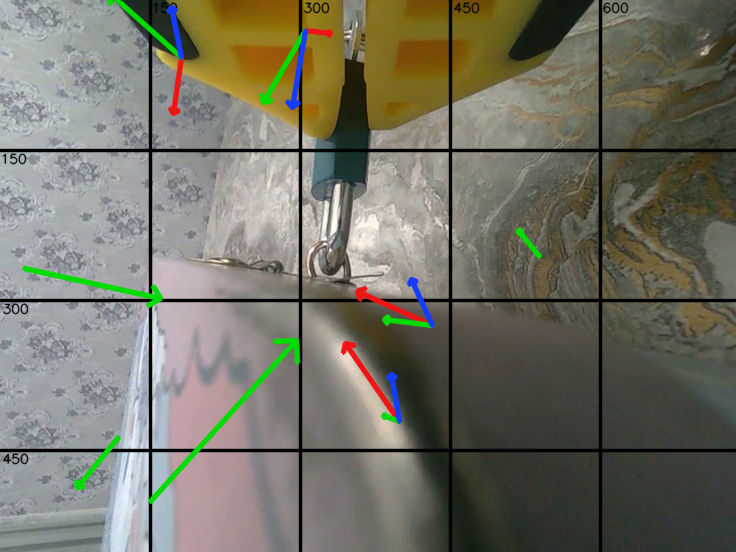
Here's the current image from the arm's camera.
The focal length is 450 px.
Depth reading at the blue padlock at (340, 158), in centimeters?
8.7
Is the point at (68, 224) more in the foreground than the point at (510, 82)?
no
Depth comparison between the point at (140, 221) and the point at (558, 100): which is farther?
point at (140, 221)
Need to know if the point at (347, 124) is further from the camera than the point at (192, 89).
no
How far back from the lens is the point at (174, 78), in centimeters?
57.9
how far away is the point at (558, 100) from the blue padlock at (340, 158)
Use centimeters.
5.5
